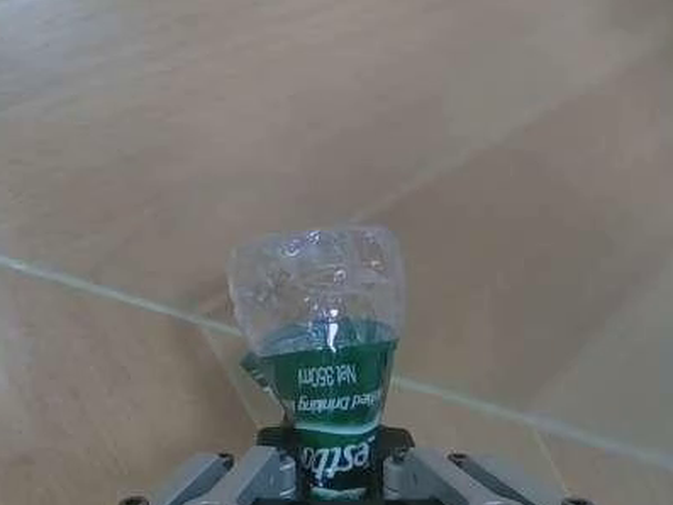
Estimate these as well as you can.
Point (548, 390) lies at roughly 37.7 centimetres from the camera.
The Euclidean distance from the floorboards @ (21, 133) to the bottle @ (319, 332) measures 14.8 centimetres.
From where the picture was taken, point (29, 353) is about 23.0 centimetres away.
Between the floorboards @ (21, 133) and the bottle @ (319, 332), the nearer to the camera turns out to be the bottle.
